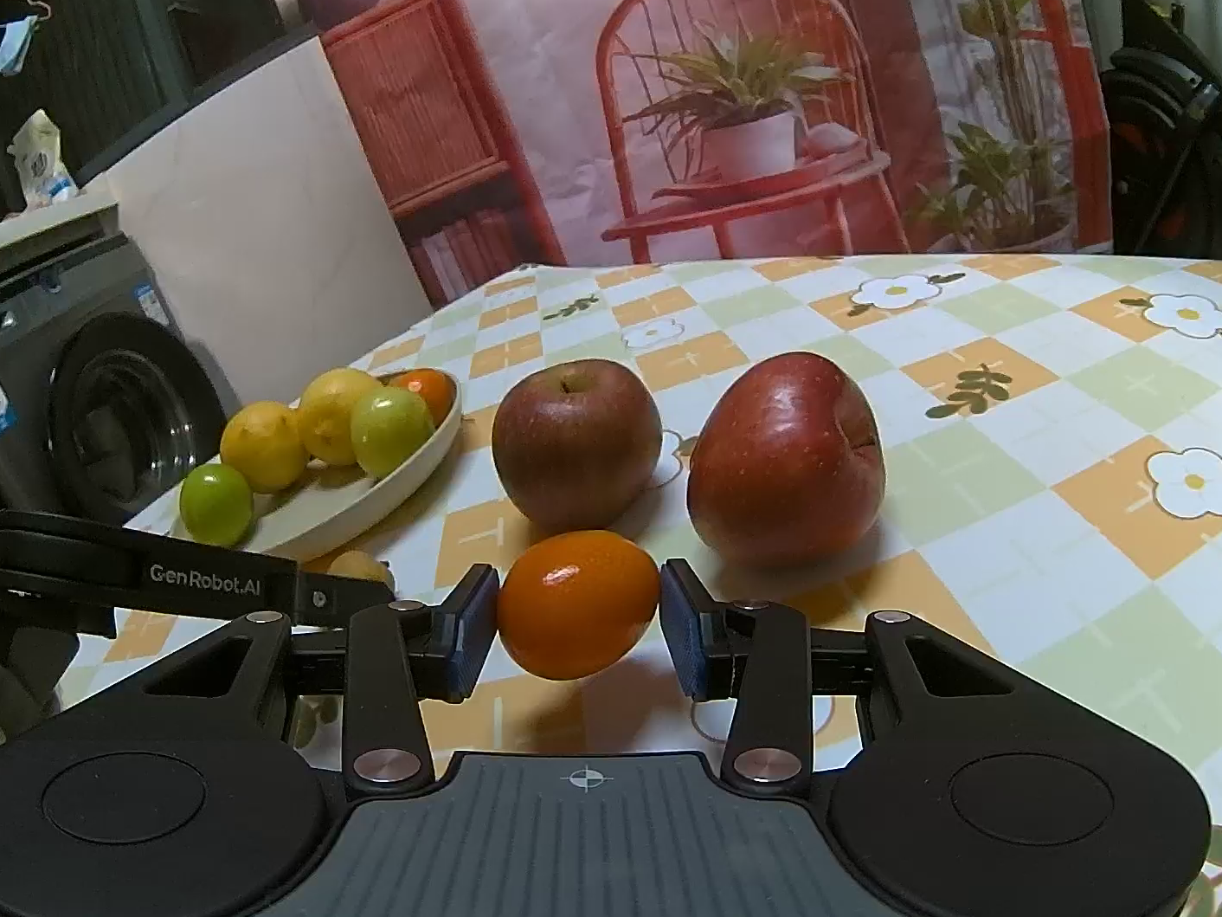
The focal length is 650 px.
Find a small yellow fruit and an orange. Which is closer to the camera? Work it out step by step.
Small yellow fruit: pixel (260, 442), depth ≈ 34.3 cm
Orange: pixel (576, 598), depth ≈ 13.0 cm
Depths: 13.0 < 34.3
Closer to the camera: orange
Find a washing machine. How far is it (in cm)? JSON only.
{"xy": [96, 407], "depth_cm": 101.9}
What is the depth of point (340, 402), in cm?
34.1
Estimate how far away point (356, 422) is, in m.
0.316
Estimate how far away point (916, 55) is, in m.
0.773
